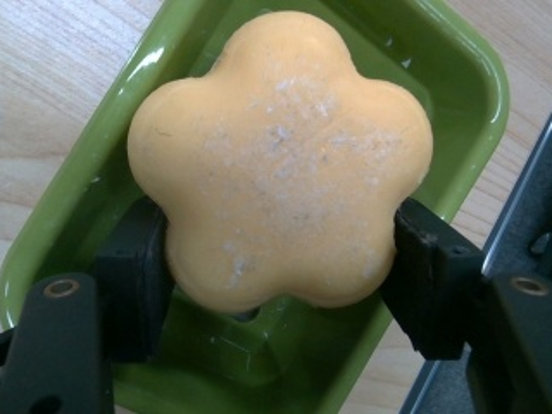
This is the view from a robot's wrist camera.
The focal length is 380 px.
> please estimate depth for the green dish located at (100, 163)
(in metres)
Around 0.072 metres.
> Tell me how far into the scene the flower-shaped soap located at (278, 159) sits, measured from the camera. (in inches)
Maybe 2.8 inches.
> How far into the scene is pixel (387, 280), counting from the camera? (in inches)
Somewhere near 3.5 inches.
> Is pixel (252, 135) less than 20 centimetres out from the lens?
Yes
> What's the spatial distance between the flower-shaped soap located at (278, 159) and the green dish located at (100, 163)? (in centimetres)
Roughly 3.5 centimetres.
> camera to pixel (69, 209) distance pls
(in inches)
I'd estimate 2.9 inches.
